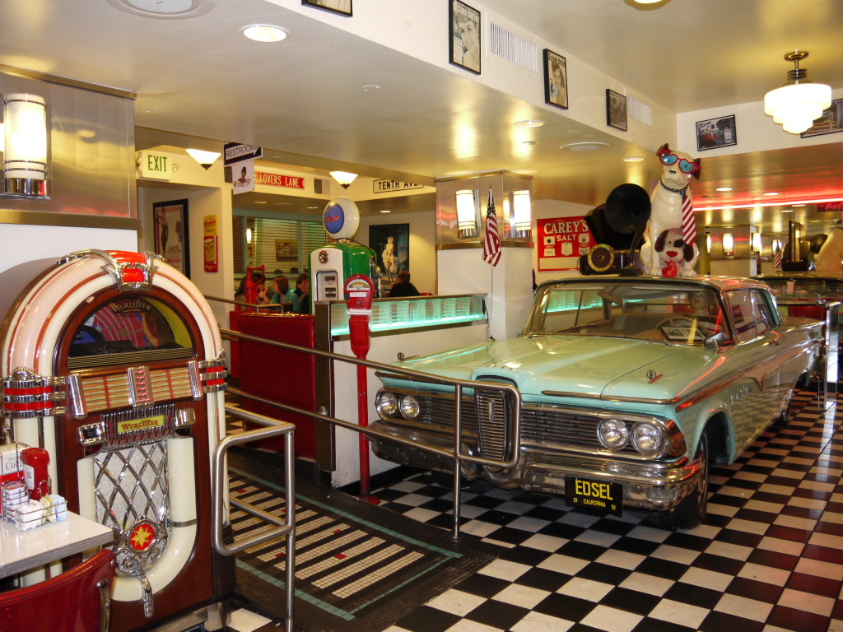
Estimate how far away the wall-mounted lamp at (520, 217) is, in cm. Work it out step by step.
Edges: (520, 190), (520, 238)
Physical span ~ 39.6 cm
Span in pixels = 238 - 190 = 48 px
Focal length ~ 680 px
Distance from the camera = focal length * physical span / span in pixels = 680 * 39.6 / 48 = 561.0 cm
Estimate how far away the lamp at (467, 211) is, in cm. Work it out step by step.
Edges: (466, 189), (469, 238)
Physical span ~ 40.7 cm
Span in pixels = sqrt((469 - 466)**2 + (238 - 189)**2) = 49 px
Distance from the camera = focal length * physical span / span in pixels = 680 * 40.7 / 49 = 564.8 cm
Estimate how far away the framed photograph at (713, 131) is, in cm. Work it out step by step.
Edges: (696, 136), (736, 129)
Physical span ~ 30.9 cm
Span in pixels = sqrt((736 - 696)**2 + (136 - 129)**2) = 41 px
Distance from the camera = focal length * physical span / span in pixels = 680 * 30.9 / 41 = 512.5 cm
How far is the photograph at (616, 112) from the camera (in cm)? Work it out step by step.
Edges: (616, 91), (617, 129)
Physical span ~ 24.3 cm
Span in pixels = sqrt((617 - 616)**2 + (129 - 91)**2) = 38 px
Distance from the camera = focal length * physical span / span in pixels = 680 * 24.3 / 38 = 434.8 cm
